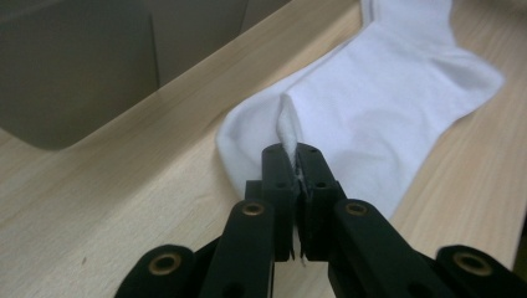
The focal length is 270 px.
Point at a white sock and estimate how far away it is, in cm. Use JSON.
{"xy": [368, 106], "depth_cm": 16.7}
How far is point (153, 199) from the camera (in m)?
0.117
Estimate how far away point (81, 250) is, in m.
0.104
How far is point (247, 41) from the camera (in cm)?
16.5
